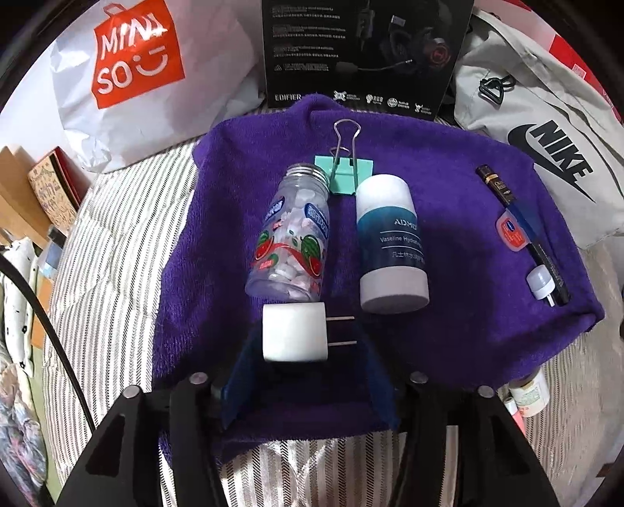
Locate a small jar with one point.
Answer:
[529, 396]

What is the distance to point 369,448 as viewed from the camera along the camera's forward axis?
4.05 inches

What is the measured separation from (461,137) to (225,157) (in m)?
0.216

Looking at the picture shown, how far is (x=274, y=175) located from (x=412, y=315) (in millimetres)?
136

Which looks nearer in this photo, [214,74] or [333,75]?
[214,74]

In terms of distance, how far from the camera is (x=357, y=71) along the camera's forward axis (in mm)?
183

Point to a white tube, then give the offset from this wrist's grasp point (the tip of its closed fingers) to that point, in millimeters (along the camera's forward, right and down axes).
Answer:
(390, 242), offset (-20, 40, -48)

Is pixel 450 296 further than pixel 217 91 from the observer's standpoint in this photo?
No

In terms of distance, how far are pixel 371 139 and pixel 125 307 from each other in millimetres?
235

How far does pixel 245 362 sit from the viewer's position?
0.090m

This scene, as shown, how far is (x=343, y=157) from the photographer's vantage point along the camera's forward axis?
15.3 centimetres

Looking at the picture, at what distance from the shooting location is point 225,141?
0.153 meters

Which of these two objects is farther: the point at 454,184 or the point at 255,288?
the point at 454,184

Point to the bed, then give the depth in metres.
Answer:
[117, 273], 0.143 metres

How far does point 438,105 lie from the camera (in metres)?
0.211

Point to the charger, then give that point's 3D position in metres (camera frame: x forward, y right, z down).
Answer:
[293, 337], at (0.100, -0.006, 0.029)

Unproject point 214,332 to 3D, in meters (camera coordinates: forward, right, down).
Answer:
(0.102, -0.043, 0.029)

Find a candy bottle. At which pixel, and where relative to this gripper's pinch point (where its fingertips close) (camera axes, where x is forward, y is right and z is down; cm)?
(291, 238), offset (-2.3, -0.8, -4.9)

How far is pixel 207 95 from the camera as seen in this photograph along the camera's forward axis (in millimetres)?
160

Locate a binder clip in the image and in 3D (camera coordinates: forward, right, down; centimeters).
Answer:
(343, 172), at (15.6, 2.4, -6.8)

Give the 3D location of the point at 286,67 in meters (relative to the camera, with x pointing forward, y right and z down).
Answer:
(0.179, -0.023, -0.208)

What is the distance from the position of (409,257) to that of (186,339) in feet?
0.350

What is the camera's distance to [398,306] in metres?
0.115
